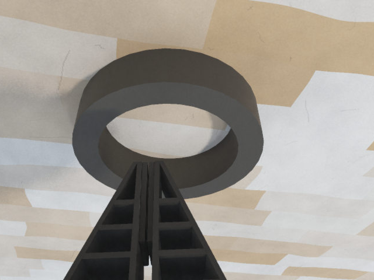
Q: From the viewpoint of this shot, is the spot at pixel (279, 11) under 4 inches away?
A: No.
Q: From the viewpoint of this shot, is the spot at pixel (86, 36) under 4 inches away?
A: No.
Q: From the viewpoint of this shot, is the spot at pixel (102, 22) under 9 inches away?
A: Yes.
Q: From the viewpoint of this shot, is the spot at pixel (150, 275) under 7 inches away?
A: No.
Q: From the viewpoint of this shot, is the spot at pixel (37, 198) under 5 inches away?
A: No.
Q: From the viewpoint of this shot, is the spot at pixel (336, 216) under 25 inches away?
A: Yes.
